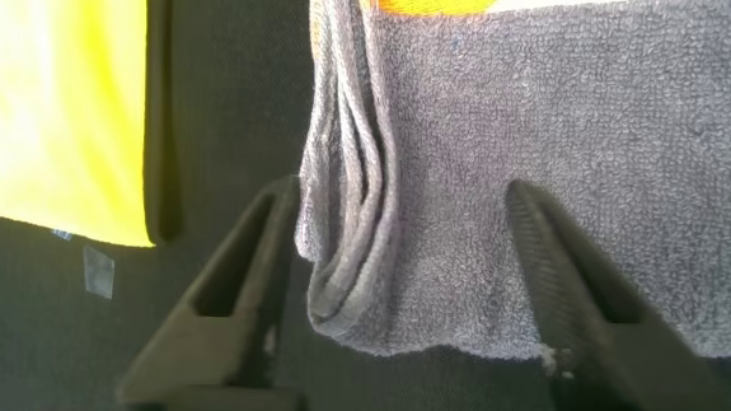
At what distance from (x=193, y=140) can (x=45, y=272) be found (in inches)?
5.08

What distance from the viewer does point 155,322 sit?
224 mm

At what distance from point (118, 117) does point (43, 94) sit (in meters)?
0.05

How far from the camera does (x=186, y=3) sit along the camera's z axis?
0.20 m

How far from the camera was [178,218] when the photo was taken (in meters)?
0.21

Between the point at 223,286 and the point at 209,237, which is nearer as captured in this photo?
the point at 223,286

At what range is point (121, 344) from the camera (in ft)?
0.76

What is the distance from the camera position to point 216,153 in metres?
0.20

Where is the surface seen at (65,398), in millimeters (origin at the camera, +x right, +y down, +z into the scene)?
(-183, 118, 248)

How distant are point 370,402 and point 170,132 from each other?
166 mm

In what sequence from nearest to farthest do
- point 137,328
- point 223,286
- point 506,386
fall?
1. point 223,286
2. point 506,386
3. point 137,328

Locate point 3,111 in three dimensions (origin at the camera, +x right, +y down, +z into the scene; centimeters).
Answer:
(-19.7, -5.1, 22.5)

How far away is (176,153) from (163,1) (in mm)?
71

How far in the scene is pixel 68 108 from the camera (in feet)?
0.70

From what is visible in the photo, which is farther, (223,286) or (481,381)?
(481,381)

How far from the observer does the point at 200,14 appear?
195 mm

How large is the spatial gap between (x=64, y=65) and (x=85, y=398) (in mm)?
191

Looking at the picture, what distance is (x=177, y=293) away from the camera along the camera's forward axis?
0.22 metres

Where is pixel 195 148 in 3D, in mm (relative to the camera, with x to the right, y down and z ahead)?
(-84, -28, 204)

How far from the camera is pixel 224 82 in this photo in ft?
0.64

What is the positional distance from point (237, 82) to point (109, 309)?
148mm

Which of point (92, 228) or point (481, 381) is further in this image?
point (92, 228)

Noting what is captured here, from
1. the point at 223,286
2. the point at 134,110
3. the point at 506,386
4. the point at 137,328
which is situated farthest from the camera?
the point at 137,328
